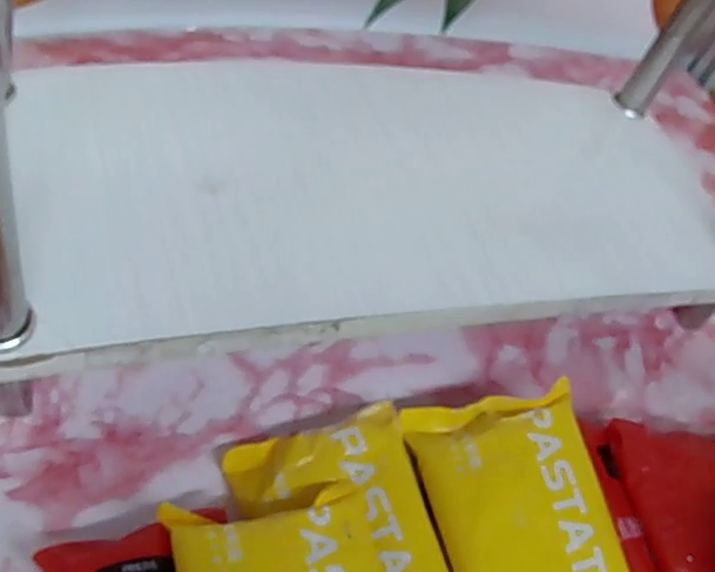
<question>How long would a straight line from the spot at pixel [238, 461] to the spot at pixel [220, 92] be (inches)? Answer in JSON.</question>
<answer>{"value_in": 8.3}</answer>
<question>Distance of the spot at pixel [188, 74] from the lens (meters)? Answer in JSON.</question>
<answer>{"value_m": 0.449}</answer>
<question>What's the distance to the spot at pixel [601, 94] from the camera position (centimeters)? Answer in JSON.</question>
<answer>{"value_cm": 58.7}</answer>
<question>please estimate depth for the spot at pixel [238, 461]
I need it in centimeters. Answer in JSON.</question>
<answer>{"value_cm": 36.8}</answer>
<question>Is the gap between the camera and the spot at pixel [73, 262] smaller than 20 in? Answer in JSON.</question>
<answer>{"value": true}</answer>
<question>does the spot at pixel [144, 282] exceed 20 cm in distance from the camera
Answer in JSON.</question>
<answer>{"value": true}</answer>
